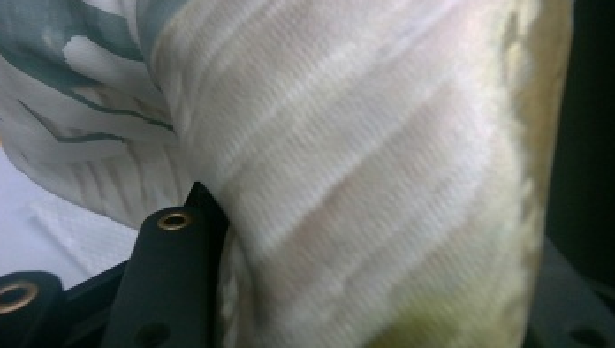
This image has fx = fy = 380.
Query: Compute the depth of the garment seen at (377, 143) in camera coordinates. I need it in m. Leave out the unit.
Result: 0.060
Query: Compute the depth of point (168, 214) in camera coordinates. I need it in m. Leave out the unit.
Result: 0.083
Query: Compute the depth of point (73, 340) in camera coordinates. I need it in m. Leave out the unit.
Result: 0.065
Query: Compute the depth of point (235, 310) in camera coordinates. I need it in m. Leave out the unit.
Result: 0.065
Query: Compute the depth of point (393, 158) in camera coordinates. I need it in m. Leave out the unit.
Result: 0.059
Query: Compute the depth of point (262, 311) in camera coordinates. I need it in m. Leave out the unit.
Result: 0.062
